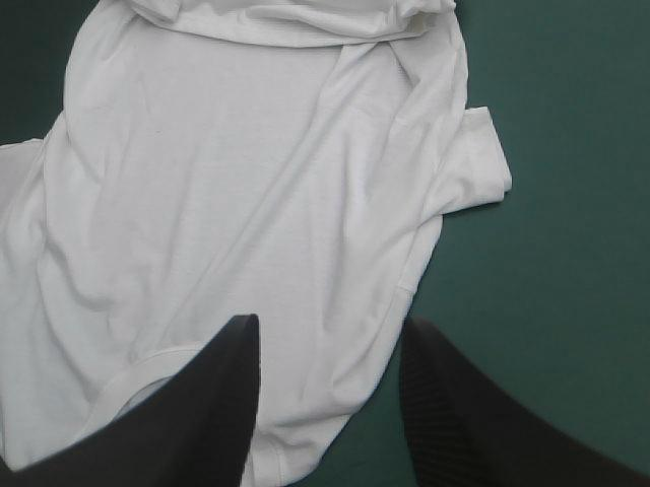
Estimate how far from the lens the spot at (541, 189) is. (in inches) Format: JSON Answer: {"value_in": 16.1}
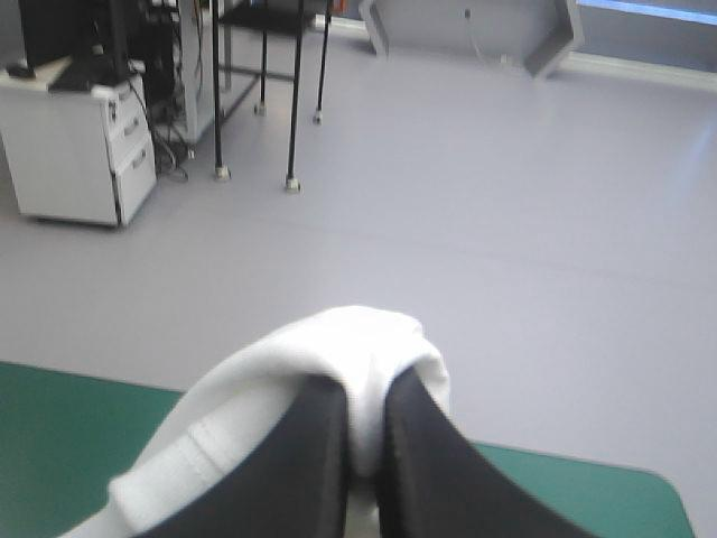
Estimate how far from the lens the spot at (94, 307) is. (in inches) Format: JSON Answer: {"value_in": 73.4}
